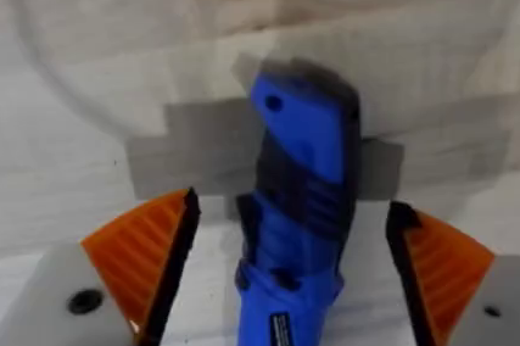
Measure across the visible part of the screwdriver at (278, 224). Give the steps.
Real span ~ 5.0 cm
Endpoints: (240, 219), (347, 234)
Apparent span = sqrt((347 - 240)**2 + (234 - 219)**2) = 108 px
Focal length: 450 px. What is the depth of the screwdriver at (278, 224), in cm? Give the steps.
Distance = focal length * real span / apparent span = 450 * 5.0 / 108 = 20.8 cm
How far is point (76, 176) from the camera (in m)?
0.214
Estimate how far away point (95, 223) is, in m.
0.230
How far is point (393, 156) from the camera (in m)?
0.220
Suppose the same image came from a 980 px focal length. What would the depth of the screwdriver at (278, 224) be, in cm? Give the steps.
Distance = focal length * real span / apparent span = 980 * 5.0 / 108 = 45.4 cm
